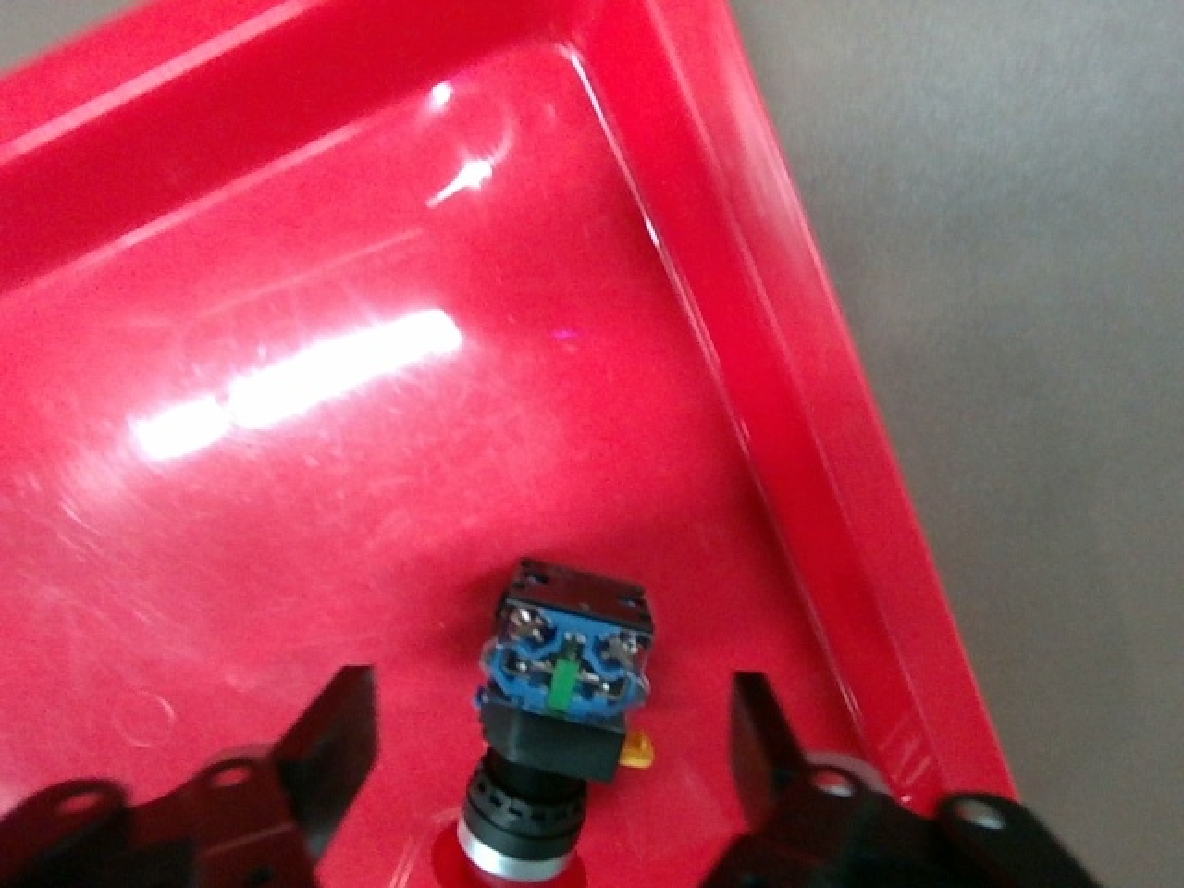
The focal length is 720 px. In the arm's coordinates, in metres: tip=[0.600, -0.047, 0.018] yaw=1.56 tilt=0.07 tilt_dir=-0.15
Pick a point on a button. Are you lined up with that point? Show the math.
Button: at (559, 690)
Spot straight below the gripper: (552, 723)
Offset right in the image ≈ 0.003 m
Offset up in the image ≈ 0.013 m
Image right, in the arm's axes = (cos(yaw), sin(yaw)) = (cos(1.56), sin(1.56)) = (0.011, 1.000)
Image up, in the arm's axes = (-sin(yaw), cos(yaw)) = (-1.000, 0.011)
Move = offset right × image right + offset up × image up = 0.003 × (0.011, 1.000) + 0.013 × (-1.000, 0.011) = (-0.013, 0.003) m
Goal = tip + move = (0.600, -0.047) + (-0.013, 0.003) = (0.587, -0.044) m
Length of the move = √((-0.013)² + 0.003²) = 0.013 m
Lined up (within 0.02 m)? 0.013 < 0.02, so yes
